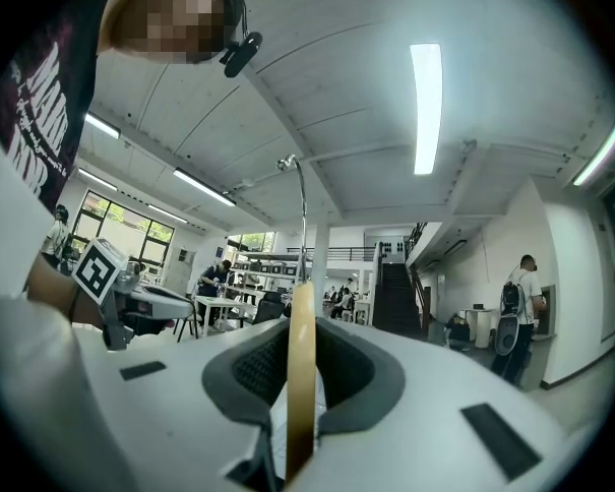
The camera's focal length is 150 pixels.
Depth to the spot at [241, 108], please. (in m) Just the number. 1.17
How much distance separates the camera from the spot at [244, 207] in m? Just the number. 3.13
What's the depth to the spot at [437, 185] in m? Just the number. 1.78
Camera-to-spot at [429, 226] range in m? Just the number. 3.01
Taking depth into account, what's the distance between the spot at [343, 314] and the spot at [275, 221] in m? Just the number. 3.48
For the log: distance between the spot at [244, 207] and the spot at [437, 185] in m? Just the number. 3.56
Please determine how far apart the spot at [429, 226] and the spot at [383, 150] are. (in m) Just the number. 2.54
